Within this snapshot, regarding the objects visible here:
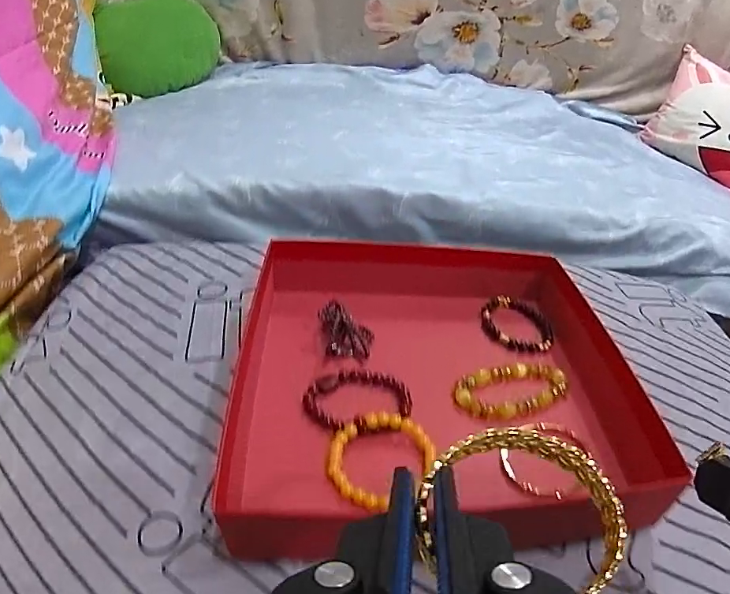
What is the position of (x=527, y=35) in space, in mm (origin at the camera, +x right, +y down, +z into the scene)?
(401, -705, 1101)

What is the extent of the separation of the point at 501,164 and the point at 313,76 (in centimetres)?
60.9

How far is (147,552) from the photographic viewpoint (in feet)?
0.677

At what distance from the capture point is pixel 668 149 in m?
0.996

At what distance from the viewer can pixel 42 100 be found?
19.95 inches

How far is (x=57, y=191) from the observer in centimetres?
46.1

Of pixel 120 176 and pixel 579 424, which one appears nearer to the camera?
pixel 579 424

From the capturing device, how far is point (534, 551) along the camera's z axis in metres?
0.218

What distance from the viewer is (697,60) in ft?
3.175

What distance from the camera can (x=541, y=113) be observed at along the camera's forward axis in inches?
39.84

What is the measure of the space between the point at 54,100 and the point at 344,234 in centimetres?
47.9

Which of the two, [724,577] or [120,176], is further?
[120,176]

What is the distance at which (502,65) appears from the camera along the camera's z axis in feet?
3.844

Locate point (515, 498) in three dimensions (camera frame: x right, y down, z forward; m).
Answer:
(0.084, 0.113, 0.247)

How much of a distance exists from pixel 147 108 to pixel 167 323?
2.202 feet

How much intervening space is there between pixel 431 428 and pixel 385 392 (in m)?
0.041

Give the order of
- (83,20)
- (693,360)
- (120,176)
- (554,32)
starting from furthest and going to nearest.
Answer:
1. (554,32)
2. (83,20)
3. (120,176)
4. (693,360)

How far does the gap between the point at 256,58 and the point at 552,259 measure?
1.062 metres

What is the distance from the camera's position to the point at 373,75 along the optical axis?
1092 mm

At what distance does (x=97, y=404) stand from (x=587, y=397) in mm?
344

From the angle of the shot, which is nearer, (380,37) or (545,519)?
(545,519)

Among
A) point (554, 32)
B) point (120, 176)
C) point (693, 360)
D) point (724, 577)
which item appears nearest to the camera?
point (724, 577)

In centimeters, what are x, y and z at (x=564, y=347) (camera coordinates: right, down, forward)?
(15.7, 3.8, 36.0)
